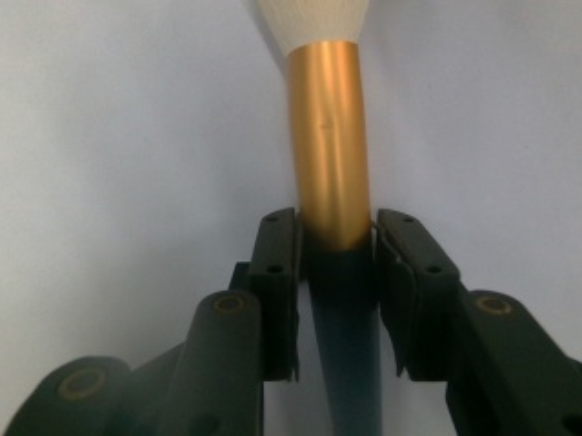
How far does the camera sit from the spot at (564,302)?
10.7 centimetres.
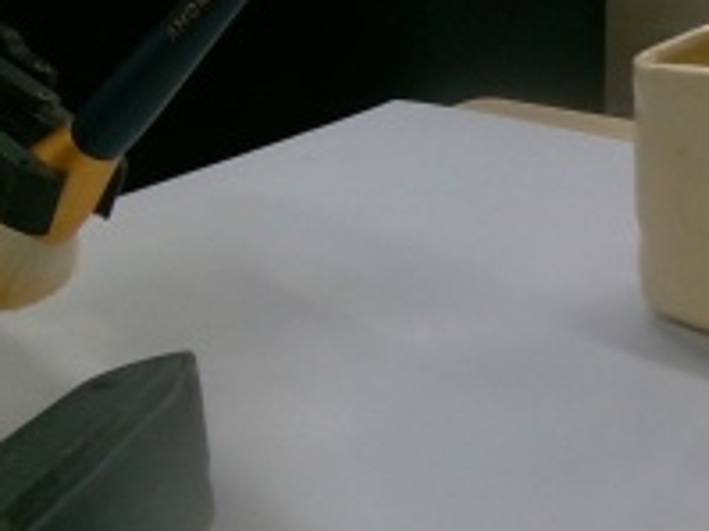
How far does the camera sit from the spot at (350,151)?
61.2 centimetres.
